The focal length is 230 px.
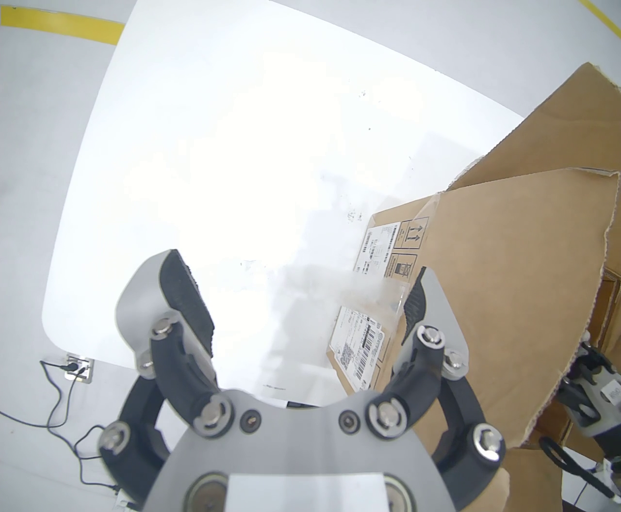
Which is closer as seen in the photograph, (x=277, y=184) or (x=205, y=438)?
(x=205, y=438)

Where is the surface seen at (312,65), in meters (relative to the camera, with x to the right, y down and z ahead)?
(0.017, -0.291, 0.338)

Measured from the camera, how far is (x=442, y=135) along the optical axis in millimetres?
372

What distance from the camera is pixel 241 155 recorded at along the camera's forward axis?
1.095 ft

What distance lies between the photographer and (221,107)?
1.066 ft

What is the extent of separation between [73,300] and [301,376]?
0.360 m

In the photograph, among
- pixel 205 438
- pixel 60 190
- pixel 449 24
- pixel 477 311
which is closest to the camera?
pixel 205 438

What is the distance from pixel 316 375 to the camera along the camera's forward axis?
0.373 metres

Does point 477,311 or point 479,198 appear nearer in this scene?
point 477,311

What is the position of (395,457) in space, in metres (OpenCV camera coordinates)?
(0.022, 0.047, 0.052)

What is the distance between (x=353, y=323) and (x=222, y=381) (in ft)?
0.731

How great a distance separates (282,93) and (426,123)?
236 millimetres

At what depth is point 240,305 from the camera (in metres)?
0.349

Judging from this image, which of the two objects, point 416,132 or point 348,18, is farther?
point 348,18

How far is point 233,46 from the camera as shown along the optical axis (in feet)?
1.051

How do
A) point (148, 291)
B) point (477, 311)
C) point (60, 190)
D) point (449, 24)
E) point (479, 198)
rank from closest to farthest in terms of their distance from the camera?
point (148, 291) < point (477, 311) < point (479, 198) < point (60, 190) < point (449, 24)

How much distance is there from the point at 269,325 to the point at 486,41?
5.479 ft

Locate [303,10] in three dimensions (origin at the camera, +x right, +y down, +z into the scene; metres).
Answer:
(0.008, -1.017, 0.884)

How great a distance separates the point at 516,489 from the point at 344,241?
35.7 cm

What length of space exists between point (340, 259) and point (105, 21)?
4.458ft

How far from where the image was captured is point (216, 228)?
0.337 meters

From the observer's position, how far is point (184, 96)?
317mm

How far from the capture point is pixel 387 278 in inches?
10.21
